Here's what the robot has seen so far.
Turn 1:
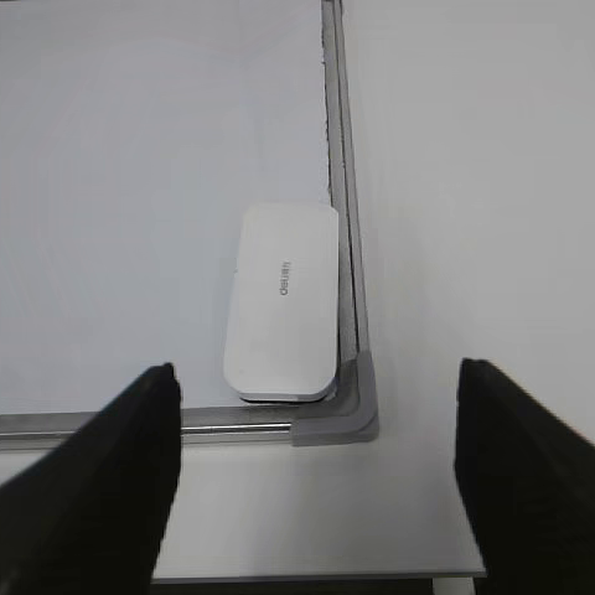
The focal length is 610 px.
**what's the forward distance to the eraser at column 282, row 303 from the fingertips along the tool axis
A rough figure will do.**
9in along the approach axis.

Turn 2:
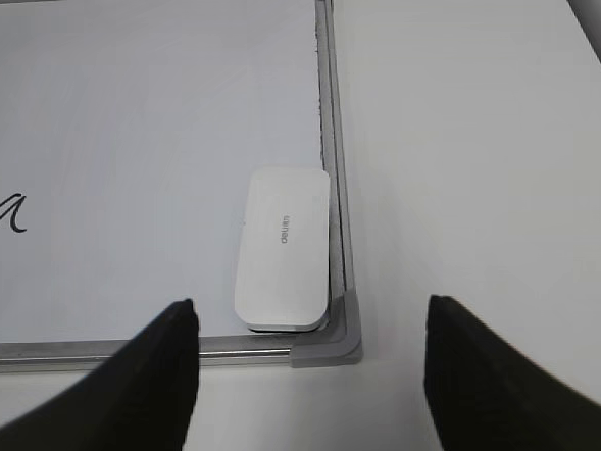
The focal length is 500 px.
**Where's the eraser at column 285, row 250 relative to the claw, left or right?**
Hmm, left.

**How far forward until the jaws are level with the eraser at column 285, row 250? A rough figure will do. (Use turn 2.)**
Approx. 8in.

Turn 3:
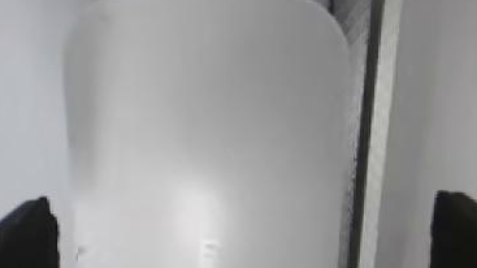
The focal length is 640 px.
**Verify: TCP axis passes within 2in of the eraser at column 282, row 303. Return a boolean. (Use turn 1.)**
False

